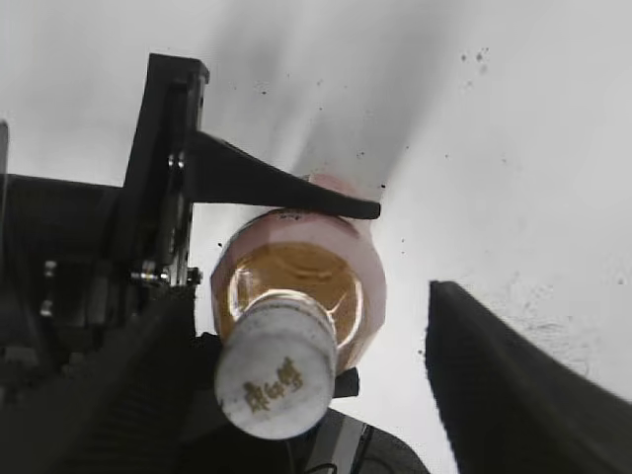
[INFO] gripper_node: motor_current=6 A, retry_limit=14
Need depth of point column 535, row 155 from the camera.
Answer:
0.311 m
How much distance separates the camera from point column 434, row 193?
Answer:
0.321 m
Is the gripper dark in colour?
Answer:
Yes, the gripper is black or very dark.
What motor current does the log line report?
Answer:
6 A
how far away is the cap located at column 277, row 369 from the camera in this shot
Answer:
0.118 m
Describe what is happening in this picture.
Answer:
A dark mechanical gripper is around a rounded, shiny amber object that has a white cap with brownish markings. The background is a light surface with a few marks and soft shadows. A blurry dark shape sits at the lower right.
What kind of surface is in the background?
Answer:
It is a pale, whitish surface with some small dark specks and scuffs.
